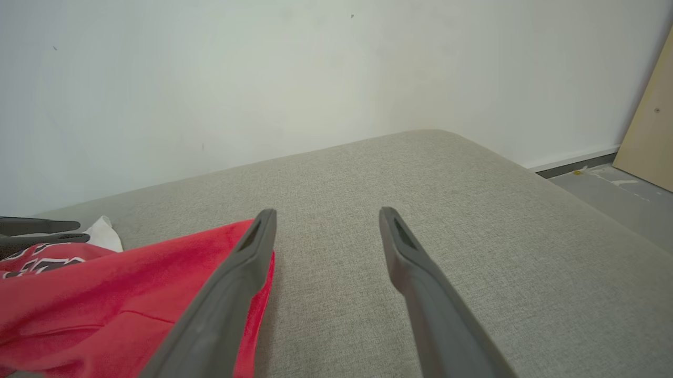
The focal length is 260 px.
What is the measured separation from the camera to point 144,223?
305mm

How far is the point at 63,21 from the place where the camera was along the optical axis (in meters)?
0.42

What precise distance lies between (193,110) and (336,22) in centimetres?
34.4

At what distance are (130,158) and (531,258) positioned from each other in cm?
73.1

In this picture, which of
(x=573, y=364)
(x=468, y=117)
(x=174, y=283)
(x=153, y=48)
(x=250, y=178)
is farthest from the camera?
(x=468, y=117)

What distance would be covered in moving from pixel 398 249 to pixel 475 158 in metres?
0.33

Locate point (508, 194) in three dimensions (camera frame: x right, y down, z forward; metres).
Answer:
(0.182, -0.016, 0.273)

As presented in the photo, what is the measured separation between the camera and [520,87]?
0.64 metres

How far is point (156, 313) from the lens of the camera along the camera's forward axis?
0.571ft

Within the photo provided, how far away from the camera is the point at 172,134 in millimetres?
552

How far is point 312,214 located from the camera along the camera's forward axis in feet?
0.91

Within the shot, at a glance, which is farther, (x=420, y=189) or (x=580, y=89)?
(x=580, y=89)

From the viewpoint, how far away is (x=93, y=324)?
0.569 ft

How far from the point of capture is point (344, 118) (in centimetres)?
60.4

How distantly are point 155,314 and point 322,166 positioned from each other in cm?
26.7

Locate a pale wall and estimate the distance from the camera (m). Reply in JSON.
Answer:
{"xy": [263, 79], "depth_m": 0.531}

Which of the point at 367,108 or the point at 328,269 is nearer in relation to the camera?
the point at 328,269

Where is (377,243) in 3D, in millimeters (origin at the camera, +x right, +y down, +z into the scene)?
(36, 31, 234)
